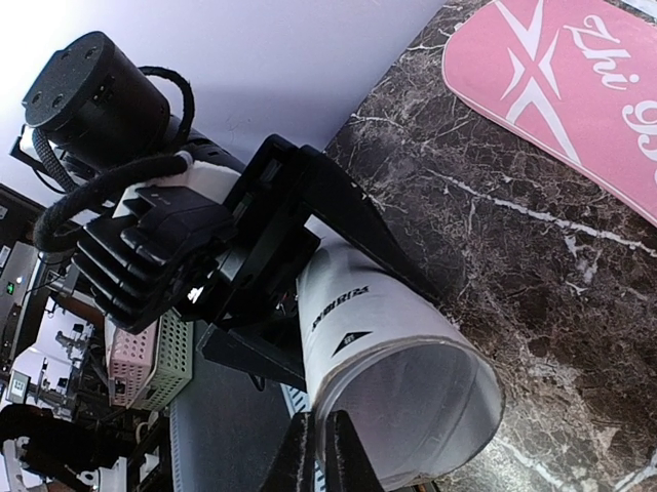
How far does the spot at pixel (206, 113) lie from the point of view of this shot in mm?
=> 568 mm.
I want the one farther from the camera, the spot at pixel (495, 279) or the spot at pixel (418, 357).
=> The spot at pixel (495, 279).
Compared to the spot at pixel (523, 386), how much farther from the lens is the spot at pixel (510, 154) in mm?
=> 90 mm.
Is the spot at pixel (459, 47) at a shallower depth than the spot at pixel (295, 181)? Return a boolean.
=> False
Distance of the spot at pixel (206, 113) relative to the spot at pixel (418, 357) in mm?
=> 582 mm.
